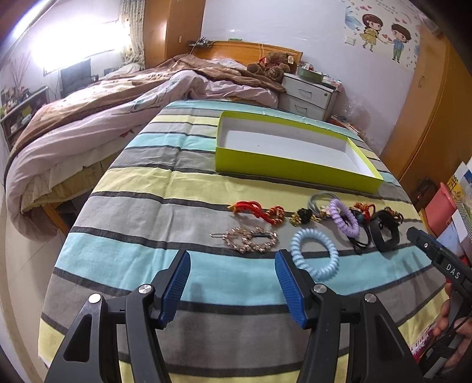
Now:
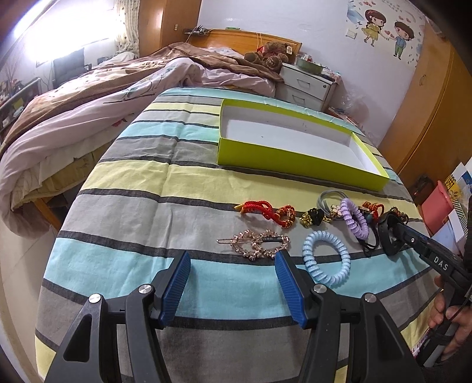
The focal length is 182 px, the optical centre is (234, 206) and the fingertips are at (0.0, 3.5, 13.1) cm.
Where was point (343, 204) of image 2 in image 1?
[332, 204]
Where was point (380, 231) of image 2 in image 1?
[373, 230]
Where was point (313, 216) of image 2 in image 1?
[301, 215]
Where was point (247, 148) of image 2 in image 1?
[242, 156]
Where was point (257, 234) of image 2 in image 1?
[248, 231]
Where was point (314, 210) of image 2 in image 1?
[303, 210]
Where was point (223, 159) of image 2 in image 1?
[220, 166]
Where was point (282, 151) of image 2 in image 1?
[276, 158]
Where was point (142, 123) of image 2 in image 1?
[148, 135]
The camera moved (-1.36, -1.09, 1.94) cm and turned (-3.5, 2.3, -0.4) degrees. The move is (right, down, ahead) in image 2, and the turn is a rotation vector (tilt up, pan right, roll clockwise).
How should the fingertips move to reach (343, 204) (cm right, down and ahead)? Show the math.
Same point in image 1: (332, 204)
Lens distortion: too large to triangulate
Depth by eye ≈ 16.8 cm
Right of the camera ≈ 11.6 cm
Down from the camera ≈ -0.2 cm
From the fingertips = (right, down, depth) - fingertips = (11.6, -0.2, 16.8) - (0.0, 3.5, 13.1) = (11.6, -3.7, 3.7) cm
Would closing now pinch that exact spot? no
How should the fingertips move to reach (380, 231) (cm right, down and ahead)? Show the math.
Same point in image 1: (373, 230)
Lens distortion: too large to triangulate
Depth by eye ≈ 16.6 cm
Right of the camera ≈ 17.9 cm
Down from the camera ≈ 3.1 cm
From the fingertips = (right, down, depth) - fingertips = (17.9, 3.1, 16.6) - (0.0, 3.5, 13.1) = (17.9, -0.4, 3.5) cm
Would closing now pinch that exact spot? no
